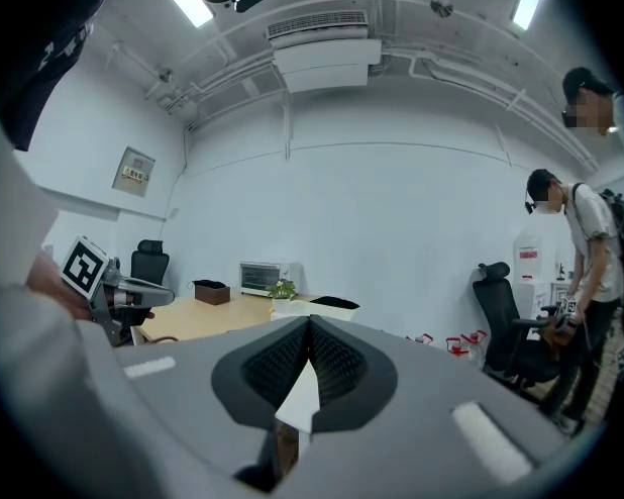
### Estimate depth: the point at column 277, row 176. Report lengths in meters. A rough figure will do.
It's roughly 1.36 m from the lens.

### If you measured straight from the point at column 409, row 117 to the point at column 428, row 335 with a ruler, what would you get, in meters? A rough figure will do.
roughly 1.96 m

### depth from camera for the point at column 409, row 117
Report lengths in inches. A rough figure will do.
The camera is 43 in from the point at column 409, row 117.

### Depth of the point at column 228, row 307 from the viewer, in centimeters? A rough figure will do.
Depth: 78 cm.

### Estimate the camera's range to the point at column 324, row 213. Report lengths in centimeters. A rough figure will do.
The camera is 124 cm from the point at column 324, row 213.

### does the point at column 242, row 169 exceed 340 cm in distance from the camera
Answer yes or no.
no

